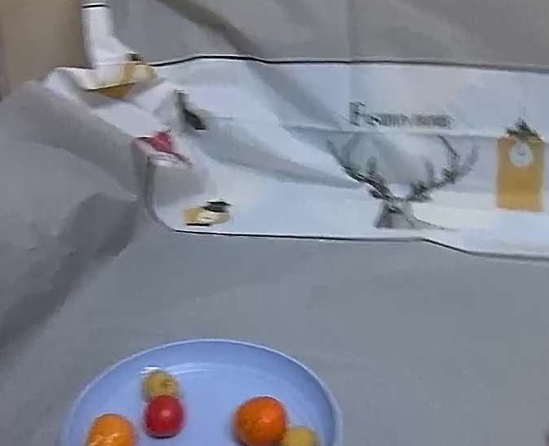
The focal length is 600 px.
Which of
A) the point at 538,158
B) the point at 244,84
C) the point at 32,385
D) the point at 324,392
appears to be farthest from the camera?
the point at 244,84

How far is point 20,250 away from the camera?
0.498 meters

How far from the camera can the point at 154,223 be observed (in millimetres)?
725

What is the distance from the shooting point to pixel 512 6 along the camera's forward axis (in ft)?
2.227

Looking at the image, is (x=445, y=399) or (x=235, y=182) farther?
(x=235, y=182)

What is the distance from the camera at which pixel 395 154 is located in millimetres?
764

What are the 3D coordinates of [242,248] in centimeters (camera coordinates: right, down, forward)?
(-3.6, 2.9, 68.9)

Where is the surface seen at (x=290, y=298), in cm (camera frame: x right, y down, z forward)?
(1.5, 7.4, 59.0)

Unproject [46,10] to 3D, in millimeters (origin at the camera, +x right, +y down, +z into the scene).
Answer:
(-427, -421, 1058)

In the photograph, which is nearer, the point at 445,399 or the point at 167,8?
the point at 445,399

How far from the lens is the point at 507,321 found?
21.24 inches

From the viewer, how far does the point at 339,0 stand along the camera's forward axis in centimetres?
73.6

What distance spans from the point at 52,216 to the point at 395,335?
332 millimetres

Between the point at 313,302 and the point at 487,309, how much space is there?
17.0 centimetres

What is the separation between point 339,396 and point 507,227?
35.8cm

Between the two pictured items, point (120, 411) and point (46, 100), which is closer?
point (120, 411)

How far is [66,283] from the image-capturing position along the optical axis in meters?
0.565

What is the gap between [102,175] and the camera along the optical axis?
2.028 ft

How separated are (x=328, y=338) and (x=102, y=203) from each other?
0.871 ft

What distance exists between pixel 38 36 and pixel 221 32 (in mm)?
505

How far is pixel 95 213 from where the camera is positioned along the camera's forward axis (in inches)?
23.46

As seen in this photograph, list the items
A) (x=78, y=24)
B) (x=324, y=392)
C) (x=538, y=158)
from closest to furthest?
(x=324, y=392)
(x=538, y=158)
(x=78, y=24)

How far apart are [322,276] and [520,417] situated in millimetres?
261
